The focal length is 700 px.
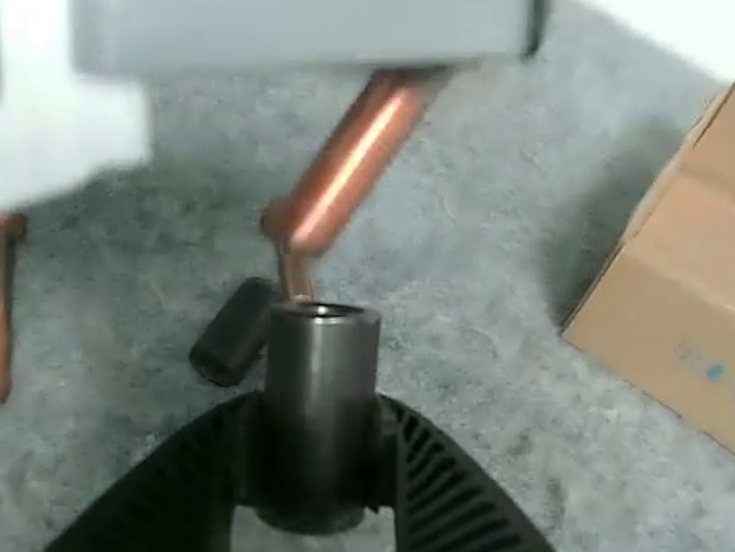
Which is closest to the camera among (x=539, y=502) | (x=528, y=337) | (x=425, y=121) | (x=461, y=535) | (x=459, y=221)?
(x=461, y=535)

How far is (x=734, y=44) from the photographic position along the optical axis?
423 mm

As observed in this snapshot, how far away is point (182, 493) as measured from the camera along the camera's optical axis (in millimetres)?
97

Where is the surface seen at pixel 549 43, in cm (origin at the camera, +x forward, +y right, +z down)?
(41.8, 10.6, -13.6)

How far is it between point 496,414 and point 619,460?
4.2cm

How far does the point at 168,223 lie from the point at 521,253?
0.139m

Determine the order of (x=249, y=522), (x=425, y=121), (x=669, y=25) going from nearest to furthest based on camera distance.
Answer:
(x=249, y=522) < (x=425, y=121) < (x=669, y=25)

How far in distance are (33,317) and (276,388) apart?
134mm

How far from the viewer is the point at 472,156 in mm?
326

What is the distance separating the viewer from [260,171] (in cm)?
28.8

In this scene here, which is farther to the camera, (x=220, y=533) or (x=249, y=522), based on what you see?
(x=249, y=522)

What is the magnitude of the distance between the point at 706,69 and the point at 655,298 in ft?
0.897

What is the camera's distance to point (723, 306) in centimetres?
21.5

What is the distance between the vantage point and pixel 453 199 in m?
0.302

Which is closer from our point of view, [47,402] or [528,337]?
[47,402]

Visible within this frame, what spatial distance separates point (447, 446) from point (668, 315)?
0.464 feet

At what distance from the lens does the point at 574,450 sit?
9.01 inches

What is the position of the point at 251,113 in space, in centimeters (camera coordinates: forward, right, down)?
(31.2, -5.1, -7.2)

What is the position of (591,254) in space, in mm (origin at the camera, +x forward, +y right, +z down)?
(297, 93, -9)

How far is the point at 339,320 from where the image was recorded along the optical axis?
4.67 inches

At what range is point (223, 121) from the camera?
304 mm

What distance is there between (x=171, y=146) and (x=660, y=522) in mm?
223

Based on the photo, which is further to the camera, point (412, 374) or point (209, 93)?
point (209, 93)
